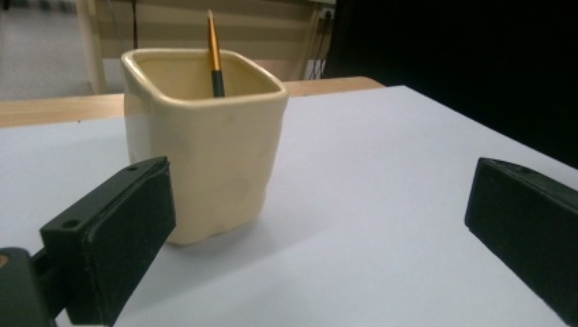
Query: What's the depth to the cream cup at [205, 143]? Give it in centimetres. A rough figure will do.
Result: 16
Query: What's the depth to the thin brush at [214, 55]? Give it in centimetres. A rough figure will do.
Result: 21
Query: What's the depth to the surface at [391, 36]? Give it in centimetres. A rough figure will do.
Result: 122
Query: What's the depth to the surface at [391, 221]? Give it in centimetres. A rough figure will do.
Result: 28
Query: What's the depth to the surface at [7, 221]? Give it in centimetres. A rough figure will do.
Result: 20
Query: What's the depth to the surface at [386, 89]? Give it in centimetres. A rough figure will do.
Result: 60
